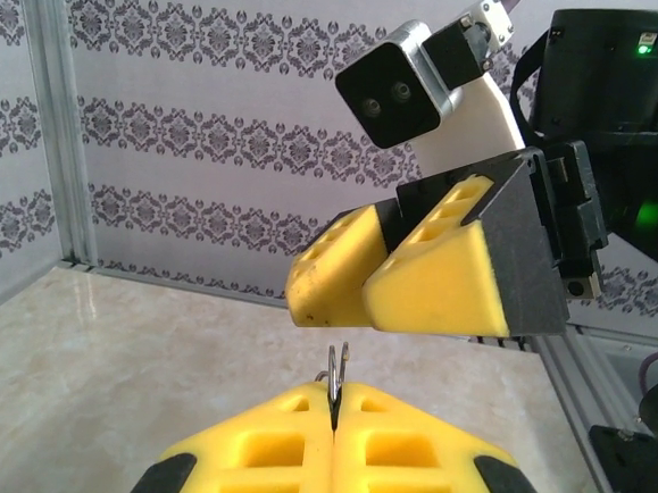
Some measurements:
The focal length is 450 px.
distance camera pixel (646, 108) Somewhere near 202mm.
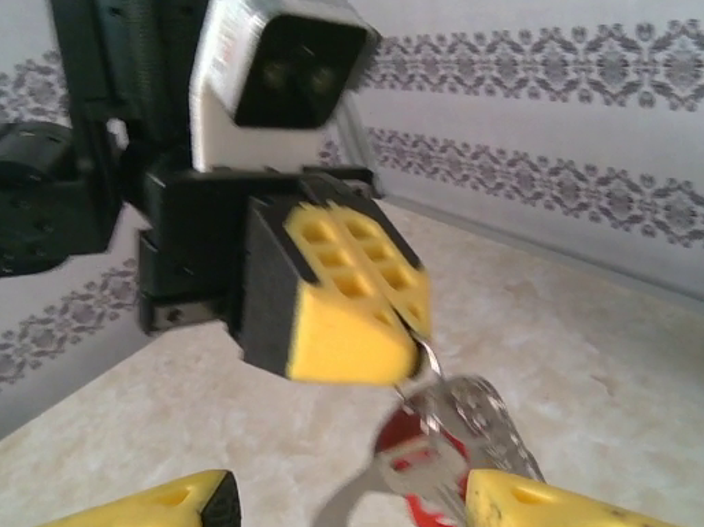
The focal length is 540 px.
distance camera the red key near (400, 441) Somewhere near 153mm.
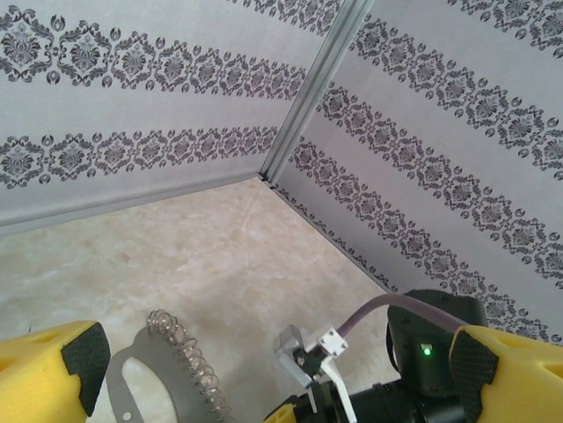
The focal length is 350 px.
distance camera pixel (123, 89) Somewhere near 429mm.
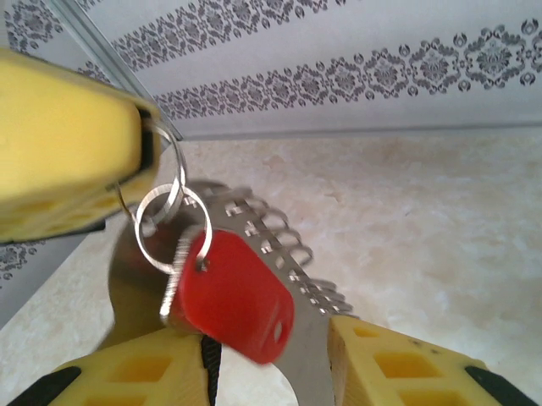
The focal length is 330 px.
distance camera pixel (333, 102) Somewhere near 512mm.
